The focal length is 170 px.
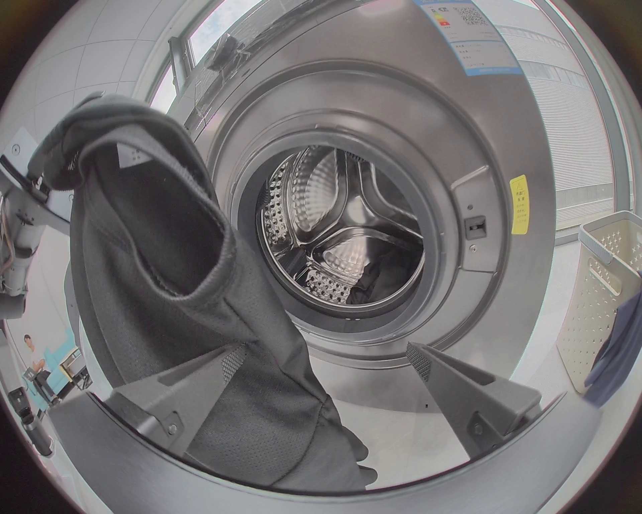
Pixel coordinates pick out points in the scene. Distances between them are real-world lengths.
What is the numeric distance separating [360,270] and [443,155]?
43.4 centimetres

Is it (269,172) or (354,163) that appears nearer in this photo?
(269,172)

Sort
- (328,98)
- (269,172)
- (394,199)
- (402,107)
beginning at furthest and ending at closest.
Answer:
(394,199) → (269,172) → (328,98) → (402,107)

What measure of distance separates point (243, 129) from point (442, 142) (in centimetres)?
23.5

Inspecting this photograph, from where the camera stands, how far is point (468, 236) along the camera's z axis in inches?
5.45

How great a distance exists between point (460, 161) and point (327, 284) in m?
0.479

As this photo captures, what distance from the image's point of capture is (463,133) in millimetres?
102

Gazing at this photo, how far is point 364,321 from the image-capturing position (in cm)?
29.0

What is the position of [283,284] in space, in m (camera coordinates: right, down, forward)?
(-0.082, 0.060, 0.371)

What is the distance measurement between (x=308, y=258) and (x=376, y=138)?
491 millimetres

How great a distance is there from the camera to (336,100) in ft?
0.446

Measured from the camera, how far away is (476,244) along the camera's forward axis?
0.137 m

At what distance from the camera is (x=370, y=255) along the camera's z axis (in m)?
0.504

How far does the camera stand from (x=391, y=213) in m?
0.428

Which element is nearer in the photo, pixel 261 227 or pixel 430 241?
pixel 430 241

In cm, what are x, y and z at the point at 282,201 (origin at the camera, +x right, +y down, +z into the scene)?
(-12.8, -17.8, 54.2)

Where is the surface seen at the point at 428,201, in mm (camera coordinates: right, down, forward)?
(101, -51, 144)

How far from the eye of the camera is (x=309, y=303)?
36.3 cm

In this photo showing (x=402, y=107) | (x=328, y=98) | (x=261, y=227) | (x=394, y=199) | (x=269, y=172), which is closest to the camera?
(x=402, y=107)

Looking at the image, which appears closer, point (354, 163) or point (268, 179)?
point (268, 179)

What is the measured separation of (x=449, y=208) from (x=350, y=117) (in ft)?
0.427

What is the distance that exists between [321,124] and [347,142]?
0.037 m

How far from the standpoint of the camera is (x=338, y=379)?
35.3cm
